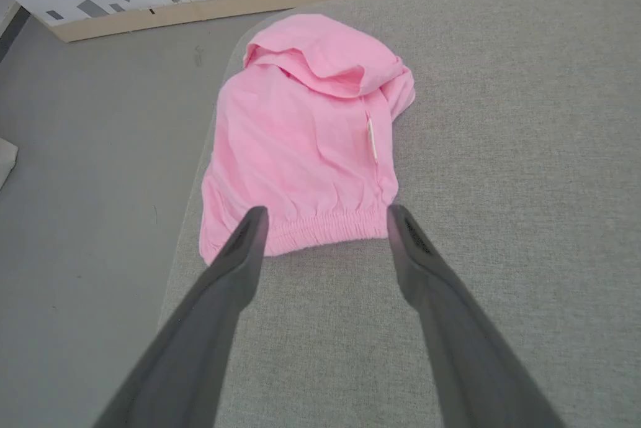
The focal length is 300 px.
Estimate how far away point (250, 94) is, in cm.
21.9
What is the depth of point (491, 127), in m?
0.219
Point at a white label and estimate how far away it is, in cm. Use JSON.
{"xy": [372, 138], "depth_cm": 19.6}
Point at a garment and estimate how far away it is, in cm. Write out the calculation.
Location: (297, 148)
Opposite edges: (214, 130), (393, 162)
Span in pixels = √((393 − 214)² + (162 − 130)²) = 182 px
Actual span ≈ 13.0 cm
Distance from the camera = focal length × actual span ÷ span in pixels = 300 × 13.0 ÷ 182 = 21.4 cm
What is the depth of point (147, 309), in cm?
67.1
